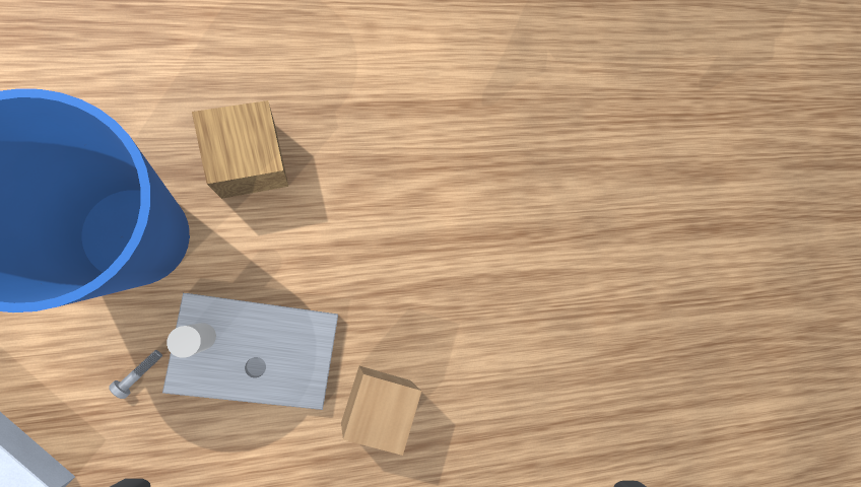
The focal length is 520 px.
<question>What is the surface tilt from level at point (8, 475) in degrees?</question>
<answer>Approximately 0 degrees</answer>
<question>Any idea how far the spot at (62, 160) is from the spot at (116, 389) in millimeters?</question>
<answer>Approximately 107 mm</answer>
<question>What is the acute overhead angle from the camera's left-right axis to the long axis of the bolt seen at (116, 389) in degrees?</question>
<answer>Approximately 46 degrees</answer>
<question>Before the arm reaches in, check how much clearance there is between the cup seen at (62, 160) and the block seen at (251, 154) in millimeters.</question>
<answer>Approximately 16 mm</answer>
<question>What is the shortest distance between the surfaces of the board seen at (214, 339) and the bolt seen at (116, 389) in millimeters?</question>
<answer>Approximately 4 mm</answer>
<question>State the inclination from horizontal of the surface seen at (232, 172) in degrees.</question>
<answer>Approximately 1 degree</answer>
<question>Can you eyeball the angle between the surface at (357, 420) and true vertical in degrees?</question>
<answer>Approximately 90 degrees</answer>
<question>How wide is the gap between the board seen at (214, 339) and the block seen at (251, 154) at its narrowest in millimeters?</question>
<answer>Approximately 51 mm</answer>
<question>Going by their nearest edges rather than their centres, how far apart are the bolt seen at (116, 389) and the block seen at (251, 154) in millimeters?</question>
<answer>Approximately 81 mm</answer>
